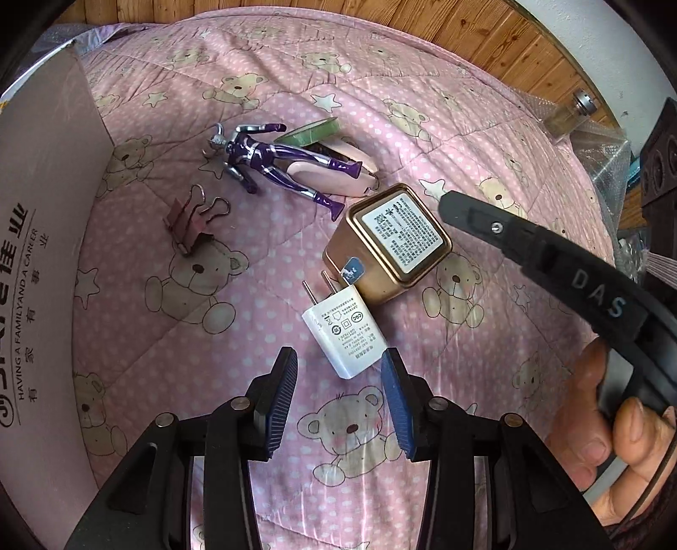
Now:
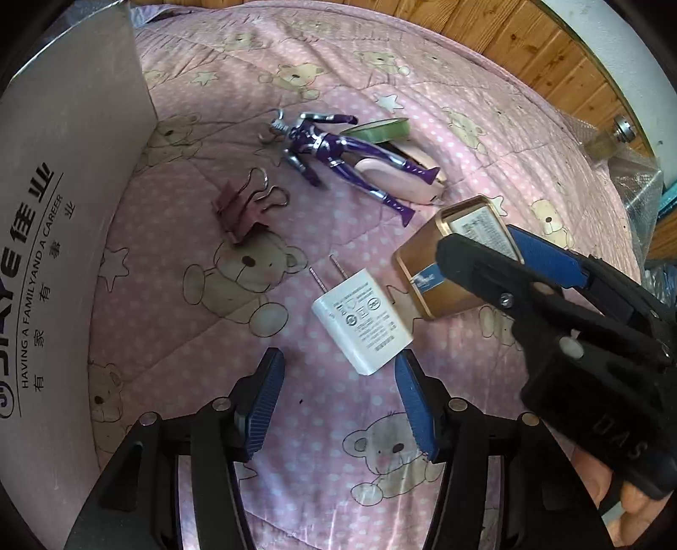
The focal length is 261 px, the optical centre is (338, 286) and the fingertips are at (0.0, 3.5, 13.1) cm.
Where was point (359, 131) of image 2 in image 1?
[290, 137]
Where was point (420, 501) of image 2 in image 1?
[386, 481]
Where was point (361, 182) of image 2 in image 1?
[291, 184]
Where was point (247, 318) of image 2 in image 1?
[200, 319]
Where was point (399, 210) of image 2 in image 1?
[329, 206]
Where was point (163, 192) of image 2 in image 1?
[123, 213]
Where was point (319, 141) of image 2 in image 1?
[251, 151]
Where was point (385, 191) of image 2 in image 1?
[315, 190]
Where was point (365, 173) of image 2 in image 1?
[296, 175]
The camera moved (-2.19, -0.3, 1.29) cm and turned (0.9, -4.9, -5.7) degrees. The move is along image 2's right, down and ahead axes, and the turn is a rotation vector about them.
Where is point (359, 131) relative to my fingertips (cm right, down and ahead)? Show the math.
Same point in image 1: (290, 137)
Lens distortion: too large to triangulate
Estimated depth ≈ 13.2 cm
Right of the camera ≈ 1.2 cm
Down from the camera ≈ -9.0 cm
Offset = (right, down, depth) − fingertips = (1.2, -9.0, 13.2) − (0.0, 3.5, 13.1) = (1.2, -12.5, 0.1) cm
If I closed now, would that point be between the fingertips? no
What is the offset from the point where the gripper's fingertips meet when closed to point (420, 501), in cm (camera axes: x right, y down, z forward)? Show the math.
Same point in image 1: (386, 481)
Lens distortion: too large to triangulate
Estimated depth ≈ 11.3 cm
Right of the camera ≈ 5.1 cm
Down from the camera ≈ 13.2 cm
Offset = (right, down, depth) − fingertips = (5.1, 13.2, 11.3) − (0.0, 3.5, 13.1) = (5.1, 9.7, -1.8) cm
If I closed now, would that point be between the fingertips? no
